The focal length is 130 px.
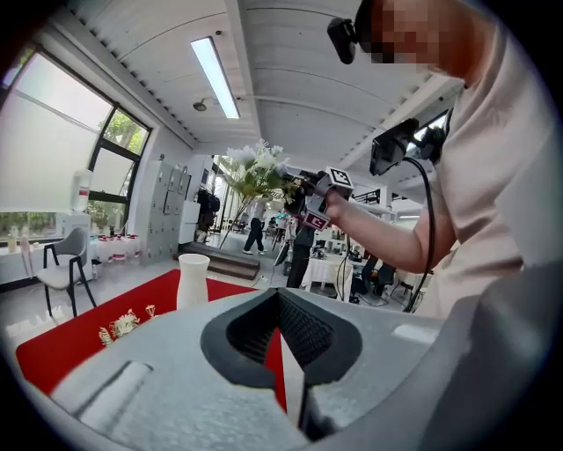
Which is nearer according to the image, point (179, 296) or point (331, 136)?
point (179, 296)

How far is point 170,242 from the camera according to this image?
2335 millimetres

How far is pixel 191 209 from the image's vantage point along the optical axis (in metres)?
2.84

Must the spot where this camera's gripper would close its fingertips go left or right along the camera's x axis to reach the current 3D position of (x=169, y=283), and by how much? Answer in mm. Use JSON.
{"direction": "left", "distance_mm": 526}

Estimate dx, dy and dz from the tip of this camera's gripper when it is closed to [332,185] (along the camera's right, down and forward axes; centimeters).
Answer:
(11.2, -13.8, 17.3)

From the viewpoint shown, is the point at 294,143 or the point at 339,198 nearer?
the point at 339,198

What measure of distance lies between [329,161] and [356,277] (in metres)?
2.67

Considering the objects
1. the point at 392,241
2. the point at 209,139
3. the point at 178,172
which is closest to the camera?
the point at 392,241

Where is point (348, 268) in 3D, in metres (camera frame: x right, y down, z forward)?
(0.956, 0.617, 1.645)

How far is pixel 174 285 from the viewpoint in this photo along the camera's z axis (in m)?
0.49

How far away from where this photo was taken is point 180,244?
8.977 feet

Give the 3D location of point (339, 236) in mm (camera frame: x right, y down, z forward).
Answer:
(1270, 282, 2652)

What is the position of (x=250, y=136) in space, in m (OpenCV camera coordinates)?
(-0.621, -1.906, 2.584)

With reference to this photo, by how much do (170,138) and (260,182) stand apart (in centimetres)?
341.9

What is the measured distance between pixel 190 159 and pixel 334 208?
402.6cm

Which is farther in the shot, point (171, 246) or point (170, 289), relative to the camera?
point (171, 246)

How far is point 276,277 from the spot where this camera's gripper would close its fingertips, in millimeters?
2804

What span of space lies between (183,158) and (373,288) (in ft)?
18.16

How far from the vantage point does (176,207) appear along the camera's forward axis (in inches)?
94.07

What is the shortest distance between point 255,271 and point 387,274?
2573 millimetres

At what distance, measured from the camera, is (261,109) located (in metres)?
1.76

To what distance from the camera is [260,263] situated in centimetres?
329.9

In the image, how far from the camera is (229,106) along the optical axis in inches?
52.73

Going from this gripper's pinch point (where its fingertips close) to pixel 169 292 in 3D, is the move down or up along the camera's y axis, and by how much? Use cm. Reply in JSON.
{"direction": "down", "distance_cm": 24.4}

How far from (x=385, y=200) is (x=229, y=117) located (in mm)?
3965

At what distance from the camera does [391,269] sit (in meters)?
1.95

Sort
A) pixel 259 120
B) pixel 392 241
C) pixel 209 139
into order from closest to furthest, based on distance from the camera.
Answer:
pixel 392 241 → pixel 259 120 → pixel 209 139
